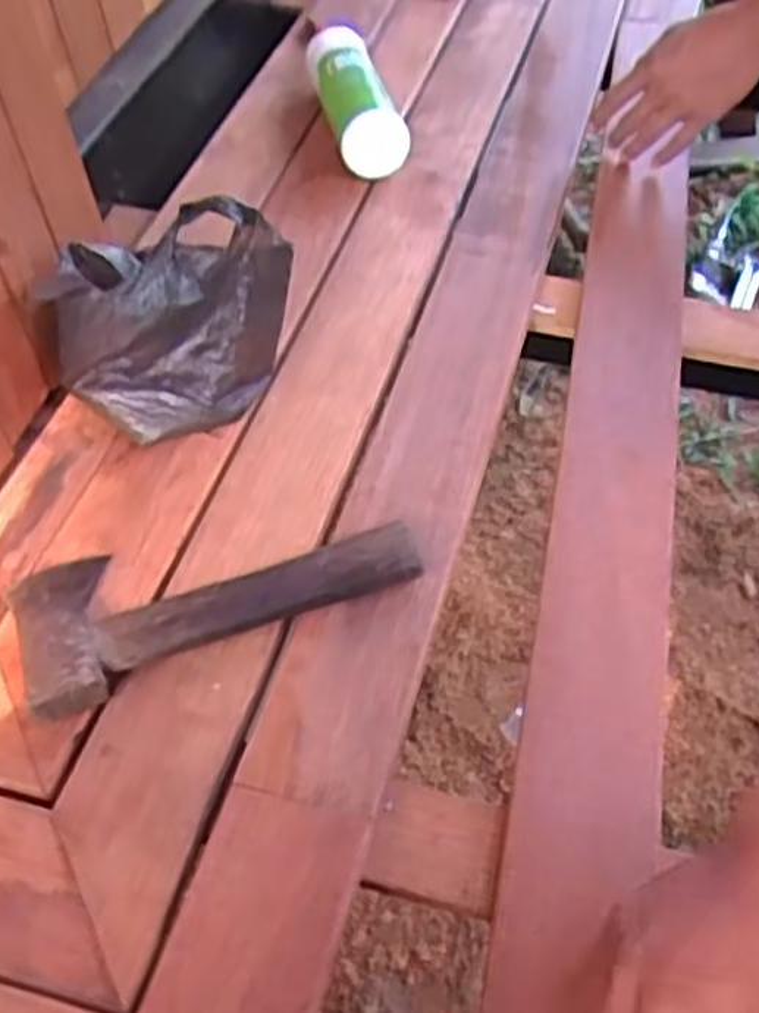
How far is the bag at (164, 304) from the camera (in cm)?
73.9
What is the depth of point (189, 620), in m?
0.647
